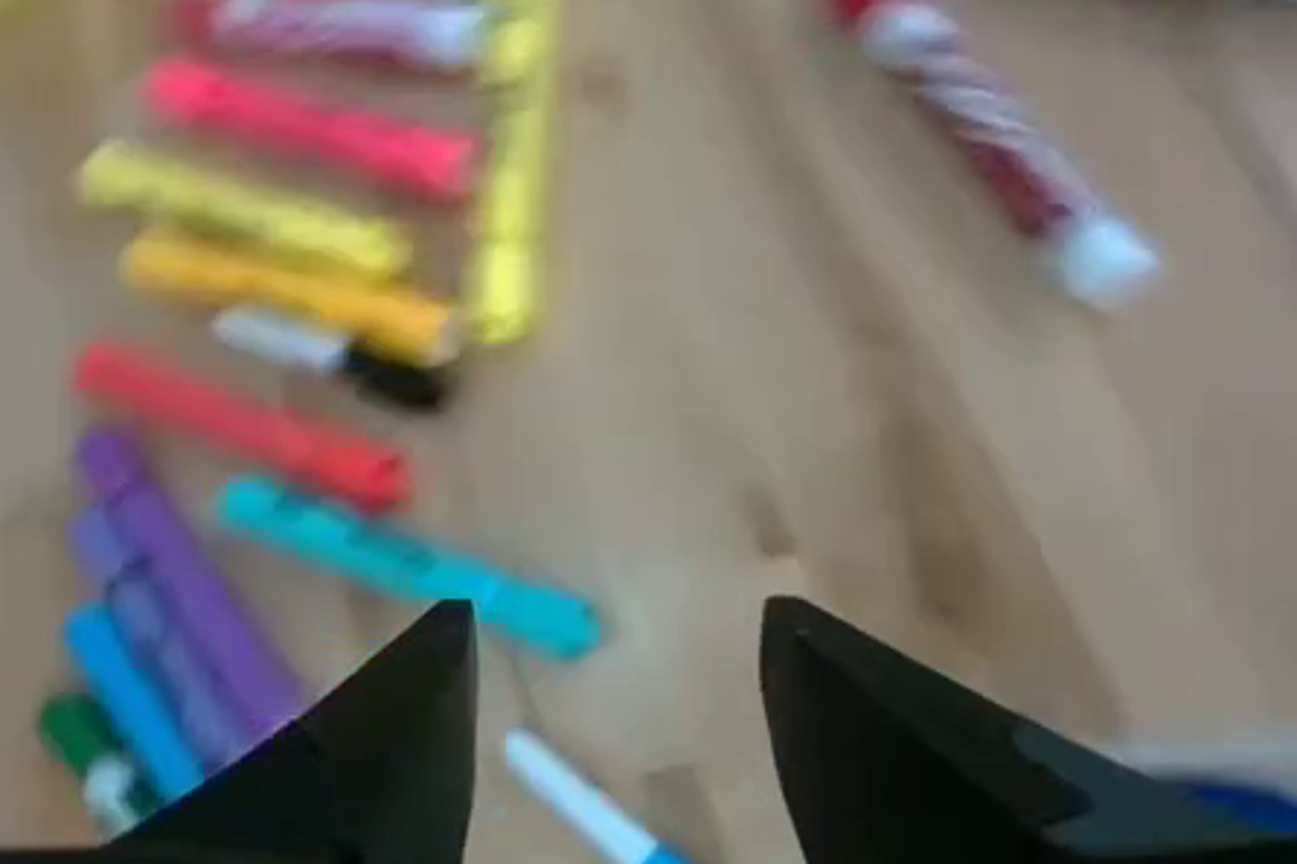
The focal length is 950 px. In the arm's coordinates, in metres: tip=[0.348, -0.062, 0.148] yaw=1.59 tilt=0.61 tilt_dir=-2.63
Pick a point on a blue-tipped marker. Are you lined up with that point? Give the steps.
Blue-tipped marker: at (641, 848)
Spot straight below the gripper: (764, 653)
Error right in the image ≈ -0.033 m
Error up in the image ≈ -0.050 m
Image right, in the arm's axes = (cos(yaw), sin(yaw)) = (cos(1.59), sin(1.59)) = (-0.019, 1.000)
Image up, in the arm's axes = (-sin(yaw), cos(yaw)) = (-1.000, -0.019)
Move = error right × image right + error up × image up = -0.033 × (-0.019, 1.000) + (-0.050) × (-1.000, -0.019) = (0.051, -0.032) m
Target = tip + move = (0.348, -0.062) + (0.051, -0.032) = (0.399, -0.094) m
Distance to move = √(0.051² + (-0.032)²) = 0.060 m
Lined up (within 0.02 m)? 0.060 ≥ 0.02, so no
